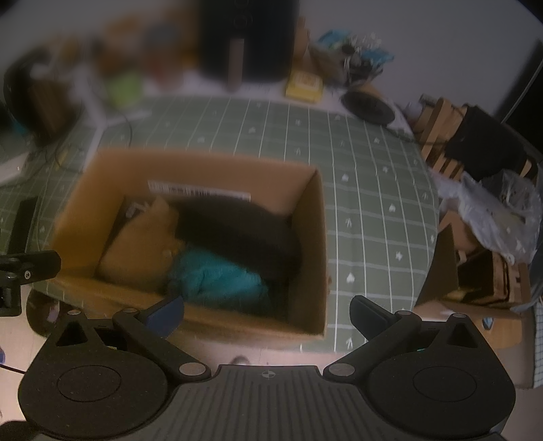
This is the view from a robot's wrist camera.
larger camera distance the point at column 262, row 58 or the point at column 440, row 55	the point at column 440, row 55
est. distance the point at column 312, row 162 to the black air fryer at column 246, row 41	13.3 in
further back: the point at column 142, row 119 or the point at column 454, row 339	the point at column 142, row 119
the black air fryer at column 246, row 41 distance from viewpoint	18.2 in
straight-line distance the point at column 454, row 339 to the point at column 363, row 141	21.1 in
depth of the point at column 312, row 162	18.6 in
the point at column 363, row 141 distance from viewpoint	20.5 in
